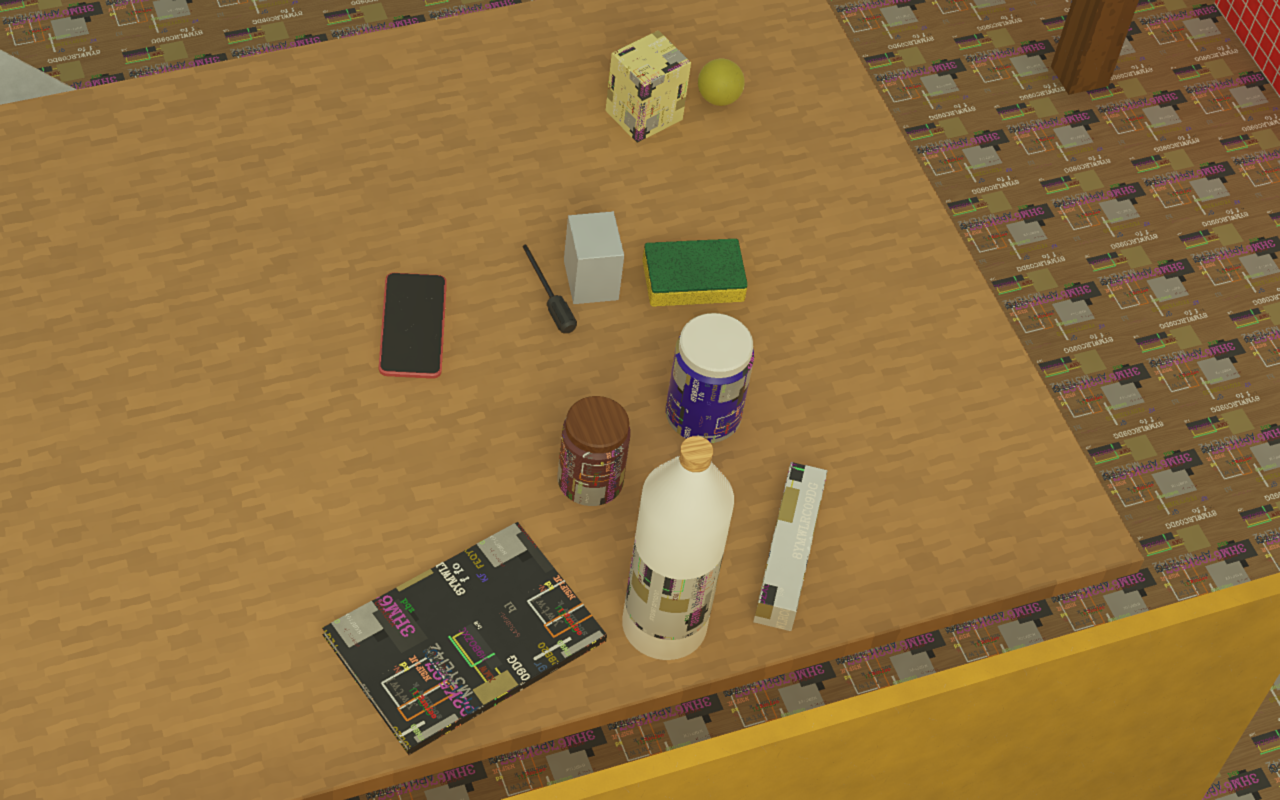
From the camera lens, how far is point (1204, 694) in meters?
2.291

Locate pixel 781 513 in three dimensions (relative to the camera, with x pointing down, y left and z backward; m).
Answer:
(0.119, -0.148, -2.456)

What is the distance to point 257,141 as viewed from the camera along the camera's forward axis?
9.032 feet

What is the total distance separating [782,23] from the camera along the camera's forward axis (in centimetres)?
294.6

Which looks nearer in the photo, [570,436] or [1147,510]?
[570,436]

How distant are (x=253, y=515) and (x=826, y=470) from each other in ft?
1.987

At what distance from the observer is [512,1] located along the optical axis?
422.7cm

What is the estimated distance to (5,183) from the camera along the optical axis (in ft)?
8.798

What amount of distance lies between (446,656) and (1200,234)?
211.9 centimetres

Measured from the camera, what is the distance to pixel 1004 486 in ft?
8.374

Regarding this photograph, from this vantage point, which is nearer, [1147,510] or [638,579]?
[638,579]

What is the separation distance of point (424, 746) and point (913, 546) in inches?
22.41

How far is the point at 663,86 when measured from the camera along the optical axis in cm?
275.2

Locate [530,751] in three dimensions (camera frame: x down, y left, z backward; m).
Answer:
(0.501, 0.156, -3.338)

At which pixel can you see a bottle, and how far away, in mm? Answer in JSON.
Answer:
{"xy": [677, 553], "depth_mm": 2226}

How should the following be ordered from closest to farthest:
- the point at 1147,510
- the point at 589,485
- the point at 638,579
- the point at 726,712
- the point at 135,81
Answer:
the point at 638,579
the point at 589,485
the point at 135,81
the point at 726,712
the point at 1147,510

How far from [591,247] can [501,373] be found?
0.564ft

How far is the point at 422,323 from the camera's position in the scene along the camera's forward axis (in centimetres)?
260.4
